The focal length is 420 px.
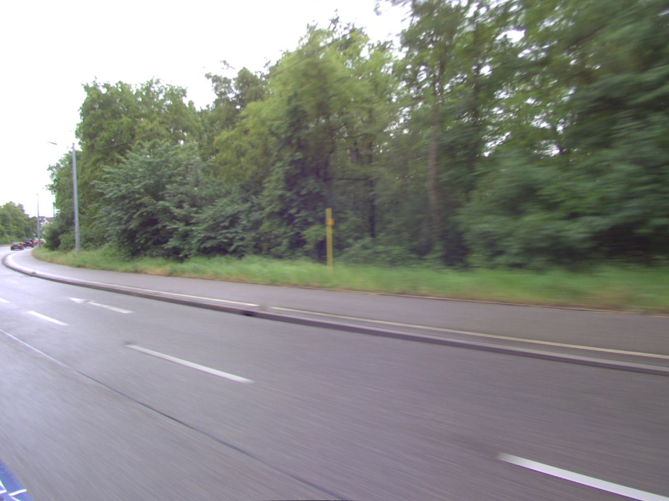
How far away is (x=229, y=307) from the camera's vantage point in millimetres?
9891

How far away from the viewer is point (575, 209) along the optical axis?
10.3 meters

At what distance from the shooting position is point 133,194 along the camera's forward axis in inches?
1022

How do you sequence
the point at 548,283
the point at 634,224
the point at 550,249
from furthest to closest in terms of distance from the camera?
the point at 550,249 → the point at 634,224 → the point at 548,283

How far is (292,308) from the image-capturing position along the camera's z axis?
9.36 metres

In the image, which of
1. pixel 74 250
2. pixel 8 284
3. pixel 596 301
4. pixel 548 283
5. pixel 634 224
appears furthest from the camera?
pixel 74 250

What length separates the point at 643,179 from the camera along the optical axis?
29.1 feet

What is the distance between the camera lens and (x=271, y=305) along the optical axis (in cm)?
996

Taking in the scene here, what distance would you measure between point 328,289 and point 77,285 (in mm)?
11710

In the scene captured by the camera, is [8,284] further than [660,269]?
Yes

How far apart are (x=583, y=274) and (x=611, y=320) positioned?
111 inches

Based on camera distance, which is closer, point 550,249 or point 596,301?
point 596,301

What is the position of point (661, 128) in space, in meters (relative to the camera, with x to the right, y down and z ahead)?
(7.66, -2.79, 10.19)

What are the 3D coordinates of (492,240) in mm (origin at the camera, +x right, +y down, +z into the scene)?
(4160, -263, 11233)

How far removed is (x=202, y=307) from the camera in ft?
34.6

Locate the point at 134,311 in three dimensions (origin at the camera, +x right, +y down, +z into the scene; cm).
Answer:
(-503, 149, 1024)

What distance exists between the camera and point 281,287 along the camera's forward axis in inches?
512

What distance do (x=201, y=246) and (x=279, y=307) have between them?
13.3m

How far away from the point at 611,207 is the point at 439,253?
5.64 m

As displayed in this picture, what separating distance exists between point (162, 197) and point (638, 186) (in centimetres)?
2246

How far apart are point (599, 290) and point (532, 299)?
116cm

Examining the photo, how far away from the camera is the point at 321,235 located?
17216 millimetres

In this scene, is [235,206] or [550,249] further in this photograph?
[235,206]
